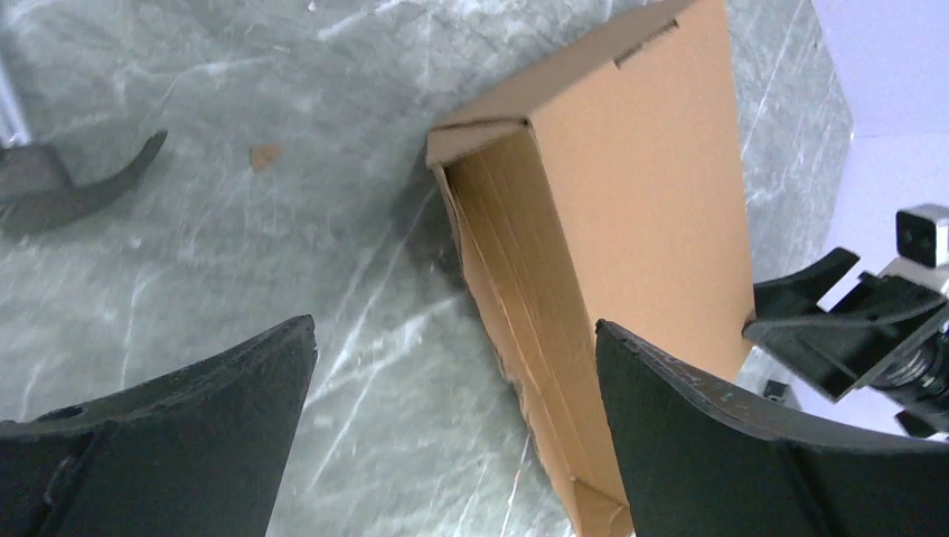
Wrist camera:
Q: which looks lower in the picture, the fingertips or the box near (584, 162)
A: The fingertips
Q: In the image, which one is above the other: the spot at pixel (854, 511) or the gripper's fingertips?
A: The gripper's fingertips
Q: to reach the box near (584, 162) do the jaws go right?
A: Yep
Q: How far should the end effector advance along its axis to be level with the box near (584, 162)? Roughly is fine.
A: 8cm
